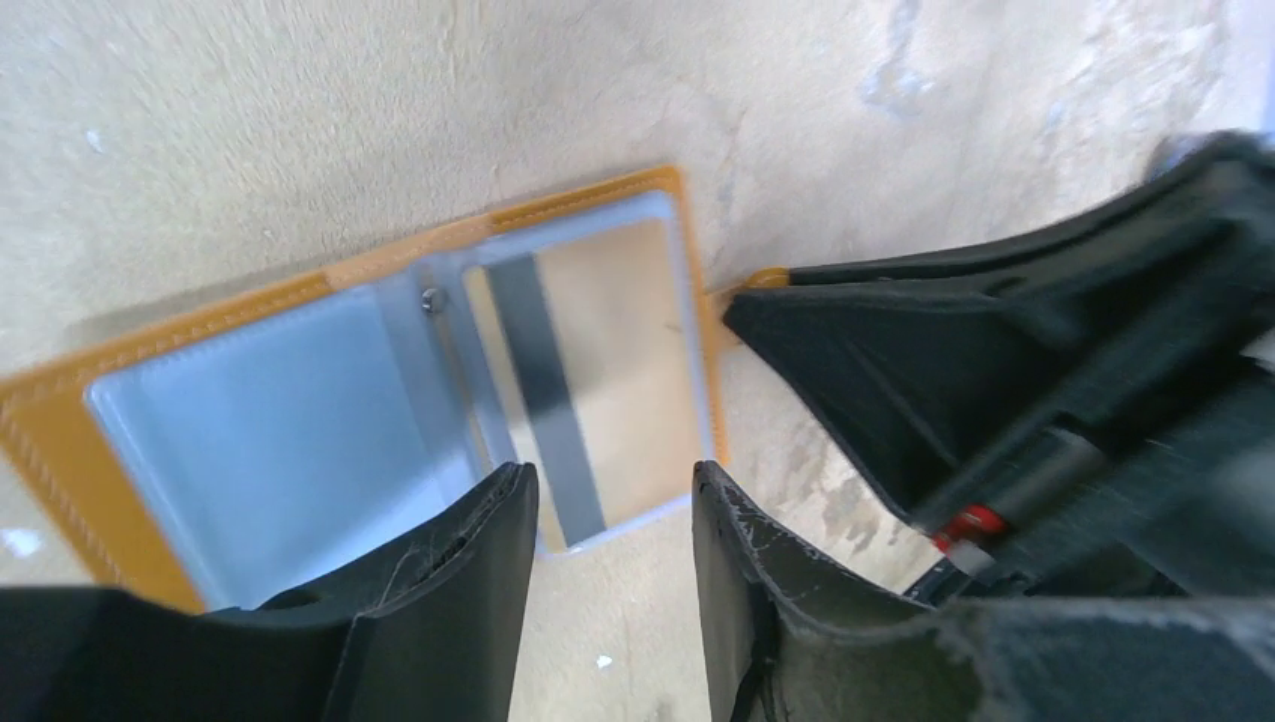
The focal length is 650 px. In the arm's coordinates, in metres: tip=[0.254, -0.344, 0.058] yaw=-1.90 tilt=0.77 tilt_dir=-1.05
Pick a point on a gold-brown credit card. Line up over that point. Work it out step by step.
Gold-brown credit card: pixel (602, 363)
Going straight down, the gripper lands at: (533, 417)
Error right in the picture ≈ 0.022 m
Error up in the picture ≈ 0.013 m
Picture right, in the arm's axes = (cos(yaw), sin(yaw)) = (cos(-1.90), sin(-1.90)) = (-0.323, -0.946)
Picture up, in the arm's axes = (-sin(yaw), cos(yaw)) = (0.946, -0.323)
Move = error right · picture right + error up · picture up = 0.022 · (-0.323, -0.946) + 0.013 · (0.946, -0.323) = (0.005, -0.025) m
Target = tip + move = (0.254, -0.344) + (0.005, -0.025) = (0.259, -0.369) m
Distance to move = √(0.005² + (-0.025)²) = 0.025 m
Lined up before the move (within 0.02 m)? 0.025 ≥ 0.02, so no
